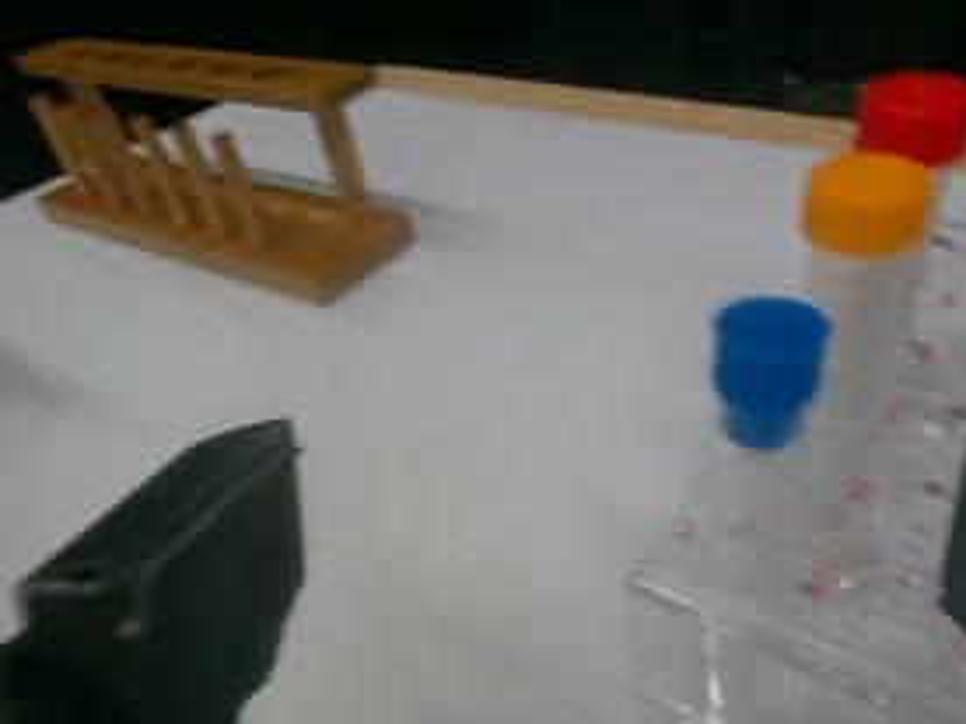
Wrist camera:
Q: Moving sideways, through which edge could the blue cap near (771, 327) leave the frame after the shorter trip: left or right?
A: right
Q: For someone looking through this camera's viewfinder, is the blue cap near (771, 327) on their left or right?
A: right
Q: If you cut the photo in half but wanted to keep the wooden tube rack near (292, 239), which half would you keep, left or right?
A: left
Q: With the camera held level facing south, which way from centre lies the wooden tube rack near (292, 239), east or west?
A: east
